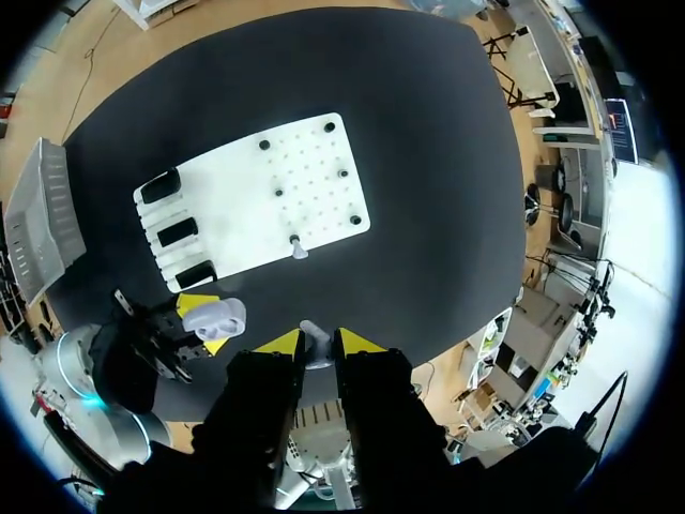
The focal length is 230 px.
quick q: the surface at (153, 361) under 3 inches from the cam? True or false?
false
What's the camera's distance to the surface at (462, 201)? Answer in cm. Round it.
The camera is 32 centimetres from the surface at (462, 201).
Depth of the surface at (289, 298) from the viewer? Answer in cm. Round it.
Looks like 31 centimetres.
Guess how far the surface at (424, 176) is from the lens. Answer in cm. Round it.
29 centimetres, roughly.
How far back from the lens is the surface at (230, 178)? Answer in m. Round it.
Depth: 0.24 metres.
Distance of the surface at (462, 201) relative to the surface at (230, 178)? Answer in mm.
About 342 millimetres.
